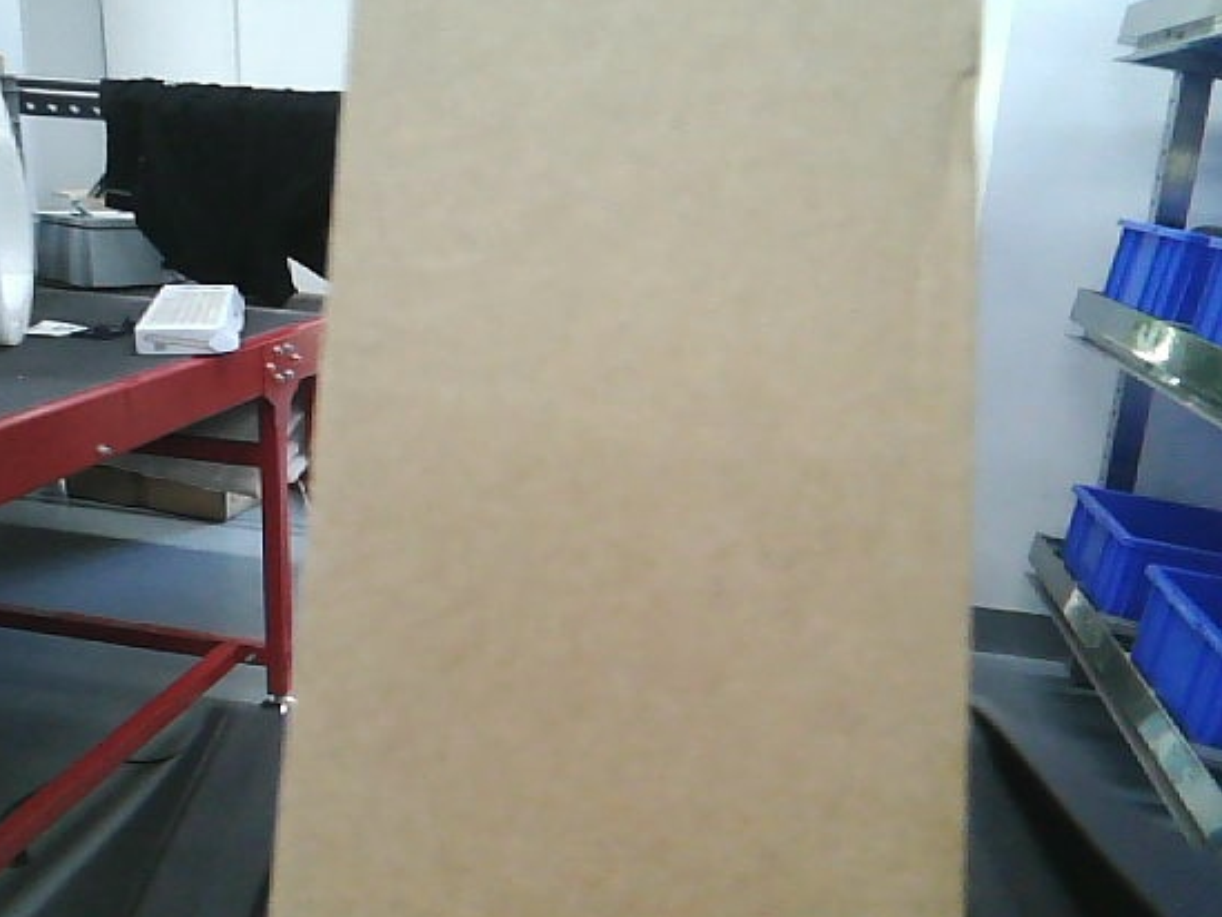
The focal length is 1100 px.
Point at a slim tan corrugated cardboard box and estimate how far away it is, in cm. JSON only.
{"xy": [628, 424], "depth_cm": 7.8}
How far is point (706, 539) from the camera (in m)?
0.08
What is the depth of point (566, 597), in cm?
7.8
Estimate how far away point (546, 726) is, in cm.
7.8
